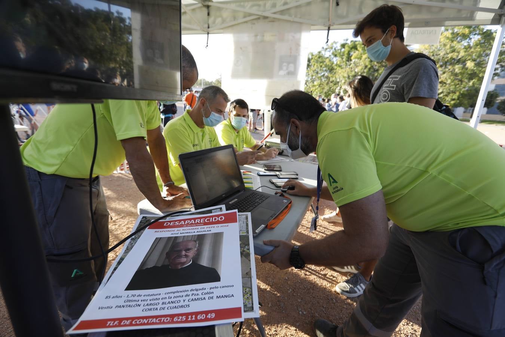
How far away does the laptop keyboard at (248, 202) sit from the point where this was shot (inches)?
46.1 inches from the camera.
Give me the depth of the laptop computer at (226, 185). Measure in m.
Maybe 1.251 metres.
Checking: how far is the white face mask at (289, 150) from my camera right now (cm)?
Approximately 119.7 centimetres.
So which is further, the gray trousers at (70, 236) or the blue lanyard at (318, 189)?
The blue lanyard is the farther one.
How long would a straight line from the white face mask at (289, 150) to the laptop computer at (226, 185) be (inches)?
Close to 12.2 inches.
